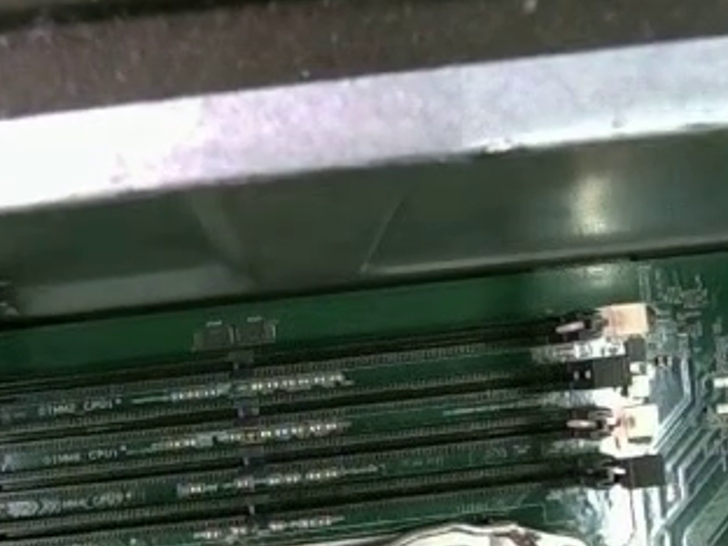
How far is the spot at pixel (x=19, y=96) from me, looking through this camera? 2.1 inches
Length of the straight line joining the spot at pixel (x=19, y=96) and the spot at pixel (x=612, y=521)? 7.0 inches
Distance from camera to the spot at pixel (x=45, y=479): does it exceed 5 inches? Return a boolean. True
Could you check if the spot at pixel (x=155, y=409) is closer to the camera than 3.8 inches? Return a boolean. False
